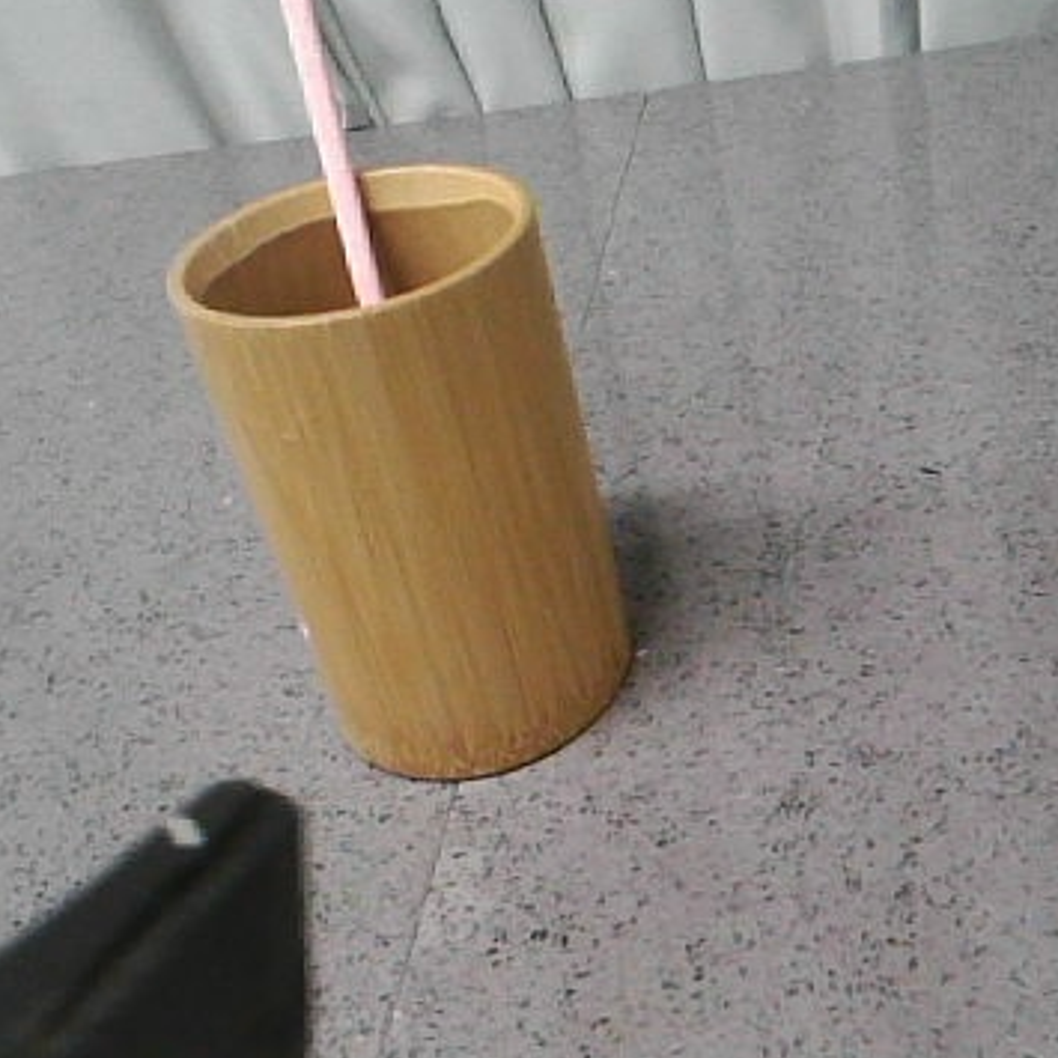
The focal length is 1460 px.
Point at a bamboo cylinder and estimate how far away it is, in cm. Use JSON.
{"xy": [409, 466], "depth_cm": 31.3}
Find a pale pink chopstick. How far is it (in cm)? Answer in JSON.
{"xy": [305, 46], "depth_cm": 33.5}
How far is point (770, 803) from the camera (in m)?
0.344
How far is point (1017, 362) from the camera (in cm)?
48.6
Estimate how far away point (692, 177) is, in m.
0.656
